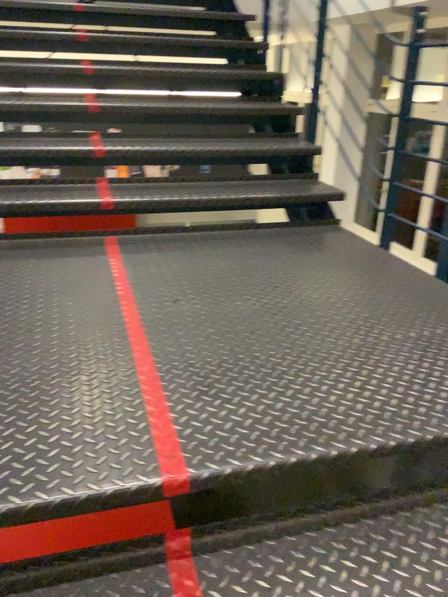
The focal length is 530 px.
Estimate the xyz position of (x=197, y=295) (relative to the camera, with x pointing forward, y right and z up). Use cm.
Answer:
(176, -9, 1)

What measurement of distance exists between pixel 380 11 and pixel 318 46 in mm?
592

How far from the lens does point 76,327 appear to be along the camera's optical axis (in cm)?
150

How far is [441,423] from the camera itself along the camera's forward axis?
3.84ft

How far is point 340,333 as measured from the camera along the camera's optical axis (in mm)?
1537

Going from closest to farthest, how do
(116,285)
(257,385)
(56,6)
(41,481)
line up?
1. (41,481)
2. (257,385)
3. (116,285)
4. (56,6)

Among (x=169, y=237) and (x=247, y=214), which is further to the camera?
(x=247, y=214)

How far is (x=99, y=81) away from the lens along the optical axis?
2.99 meters

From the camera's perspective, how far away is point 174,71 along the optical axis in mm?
3071

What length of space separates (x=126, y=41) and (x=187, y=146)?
3.36 ft

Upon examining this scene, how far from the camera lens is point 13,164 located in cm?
252

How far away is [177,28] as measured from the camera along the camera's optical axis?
3.41 meters

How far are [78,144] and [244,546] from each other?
2179mm

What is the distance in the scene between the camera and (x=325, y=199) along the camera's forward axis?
2.63 m

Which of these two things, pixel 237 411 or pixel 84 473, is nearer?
pixel 84 473

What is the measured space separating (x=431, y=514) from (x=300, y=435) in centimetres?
34

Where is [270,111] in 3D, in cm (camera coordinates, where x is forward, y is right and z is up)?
(309, 27, 109)

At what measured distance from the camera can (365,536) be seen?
109 centimetres

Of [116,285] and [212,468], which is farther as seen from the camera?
[116,285]

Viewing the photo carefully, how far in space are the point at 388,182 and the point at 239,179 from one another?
73 cm

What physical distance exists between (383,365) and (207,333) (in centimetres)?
48

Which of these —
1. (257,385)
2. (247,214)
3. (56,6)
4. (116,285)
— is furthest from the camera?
(56,6)

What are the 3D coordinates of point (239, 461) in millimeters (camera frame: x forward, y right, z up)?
(1024, 31, -311)
